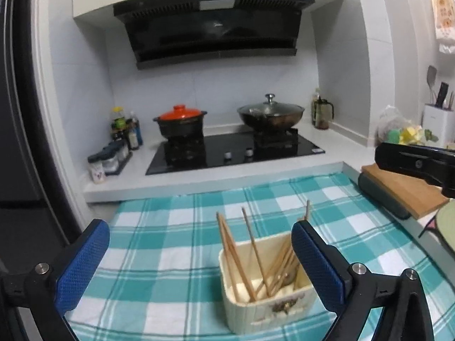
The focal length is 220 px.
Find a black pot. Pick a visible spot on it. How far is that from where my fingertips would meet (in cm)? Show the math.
Where the fingertips would meet: at (198, 216), depth ≈ 13.1 cm
Black pot: at (190, 127), depth ≈ 92.4 cm
Forward = object depth - fingertip depth = 92.4 - 13.1 = 79.3 cm
Right of the fingertips ≈ -3.8 cm
Down from the fingertips ≈ -17.2 cm
Straight-line distance = √(forward² + right² + down²) = √(79.3² + (-3.8)² + (-17.2)²) = 81.2 cm
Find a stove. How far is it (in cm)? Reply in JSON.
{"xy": [186, 154], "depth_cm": 94.0}
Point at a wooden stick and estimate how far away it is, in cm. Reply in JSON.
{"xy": [264, 278], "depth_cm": 33.4}
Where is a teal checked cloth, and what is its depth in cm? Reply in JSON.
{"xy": [148, 318], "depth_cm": 33.3}
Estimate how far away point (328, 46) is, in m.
0.938
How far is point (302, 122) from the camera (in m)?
1.257
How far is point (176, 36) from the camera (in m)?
0.924
